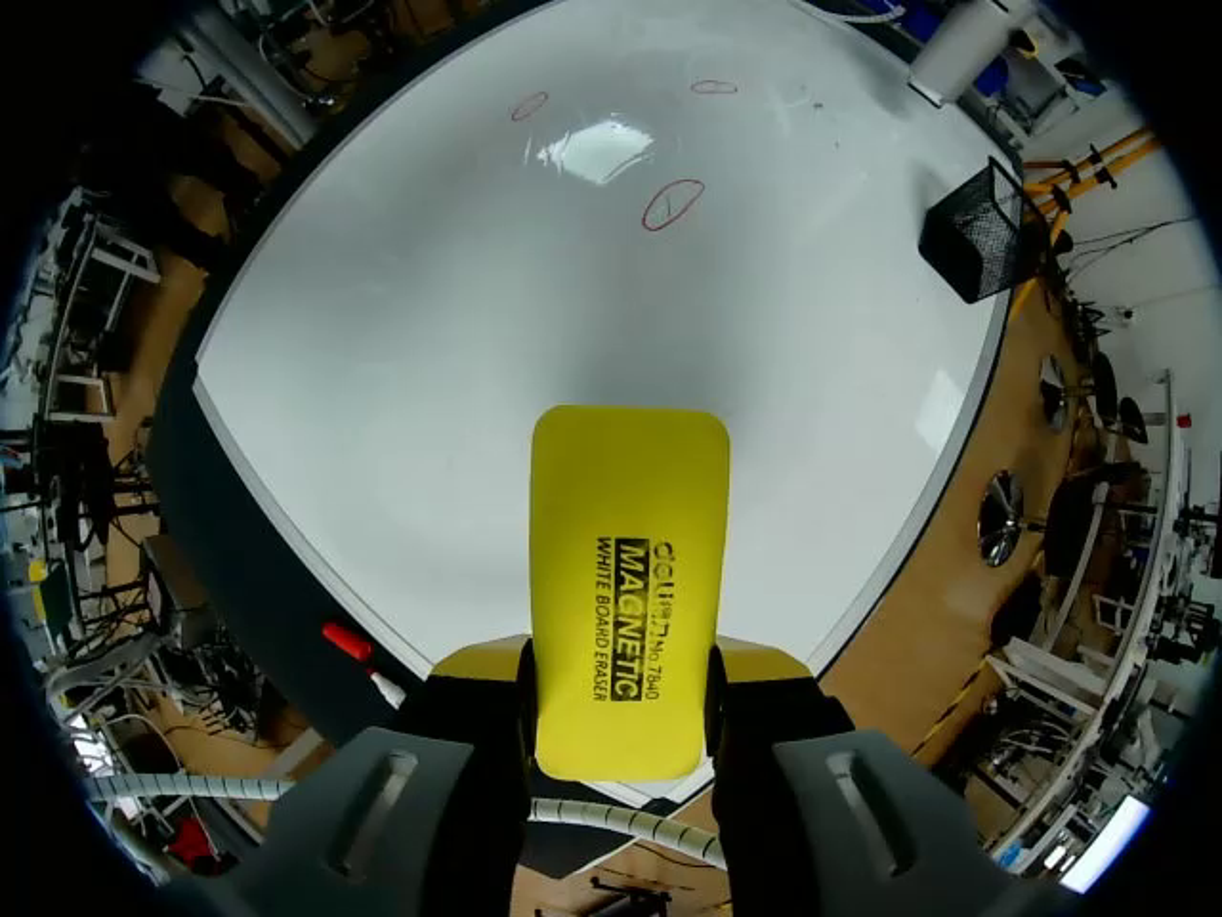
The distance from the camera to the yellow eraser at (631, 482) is 88 mm.
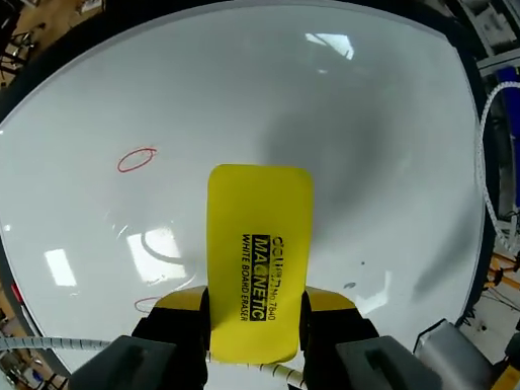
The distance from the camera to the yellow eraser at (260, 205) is 87 mm.
